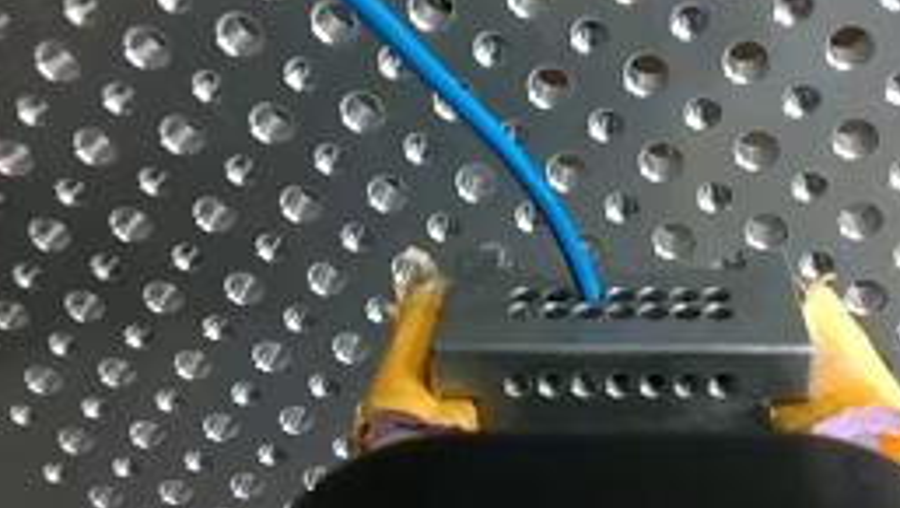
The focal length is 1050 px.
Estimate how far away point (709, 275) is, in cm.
12.5
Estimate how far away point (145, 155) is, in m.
0.229
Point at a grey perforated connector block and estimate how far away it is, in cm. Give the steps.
Position in the image: (674, 355)
Edge pixels: (435, 348), (810, 348)
Size in the image = 810 - 435 = 375 px
True size ≈ 4.0 cm
Depth = focal length * true size / size in the image = 1050 * 4.0 / 375 = 11.2 cm
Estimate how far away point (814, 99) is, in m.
0.215
